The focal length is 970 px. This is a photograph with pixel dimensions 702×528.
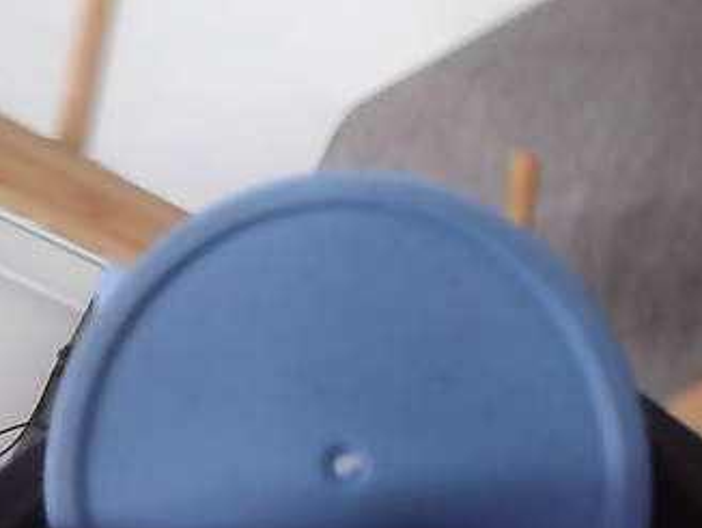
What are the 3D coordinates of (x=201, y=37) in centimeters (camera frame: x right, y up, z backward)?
(-16.9, 25.6, -108.8)

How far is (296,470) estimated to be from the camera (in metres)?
0.089

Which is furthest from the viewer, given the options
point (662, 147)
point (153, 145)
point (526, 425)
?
point (153, 145)

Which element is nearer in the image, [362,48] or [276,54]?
[362,48]

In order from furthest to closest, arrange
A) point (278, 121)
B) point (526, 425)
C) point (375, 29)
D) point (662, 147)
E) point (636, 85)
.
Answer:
point (278, 121) > point (375, 29) > point (636, 85) > point (662, 147) > point (526, 425)

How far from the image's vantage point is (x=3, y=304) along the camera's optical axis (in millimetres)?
2311

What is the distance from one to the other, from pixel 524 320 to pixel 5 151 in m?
0.224

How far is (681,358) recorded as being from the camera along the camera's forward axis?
482mm

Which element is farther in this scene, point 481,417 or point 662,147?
point 662,147

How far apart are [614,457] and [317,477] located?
2.7cm

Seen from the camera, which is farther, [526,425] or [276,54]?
[276,54]

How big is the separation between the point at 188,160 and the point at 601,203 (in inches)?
35.81

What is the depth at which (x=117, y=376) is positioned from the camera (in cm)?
9.1

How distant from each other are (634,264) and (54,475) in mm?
491

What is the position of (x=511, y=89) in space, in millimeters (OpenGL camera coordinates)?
(130, 141, -778)

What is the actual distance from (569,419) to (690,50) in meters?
0.556

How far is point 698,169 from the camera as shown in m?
0.535

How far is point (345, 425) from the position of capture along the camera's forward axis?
89 mm

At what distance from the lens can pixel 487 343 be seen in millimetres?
89

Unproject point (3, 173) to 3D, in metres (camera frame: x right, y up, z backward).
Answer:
(-0.099, 0.026, -0.279)

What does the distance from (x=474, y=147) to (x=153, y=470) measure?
714mm

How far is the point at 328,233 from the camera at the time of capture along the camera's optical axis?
9.1cm

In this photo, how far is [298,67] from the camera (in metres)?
1.064
